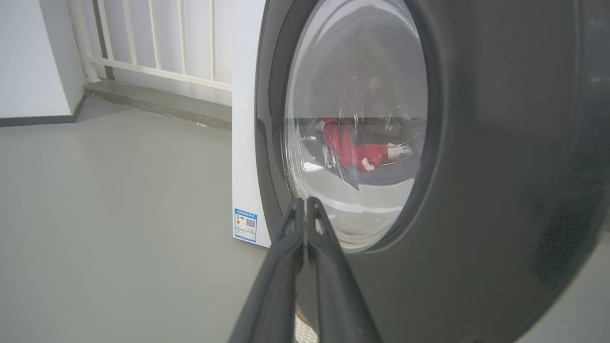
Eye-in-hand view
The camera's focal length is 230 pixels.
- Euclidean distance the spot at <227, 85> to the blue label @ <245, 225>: 83 cm
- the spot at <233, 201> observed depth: 59 cm
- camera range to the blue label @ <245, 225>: 62 cm
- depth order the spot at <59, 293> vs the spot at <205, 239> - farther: the spot at <205, 239>
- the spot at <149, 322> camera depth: 44 cm
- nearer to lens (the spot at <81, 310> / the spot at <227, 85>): the spot at <81, 310>
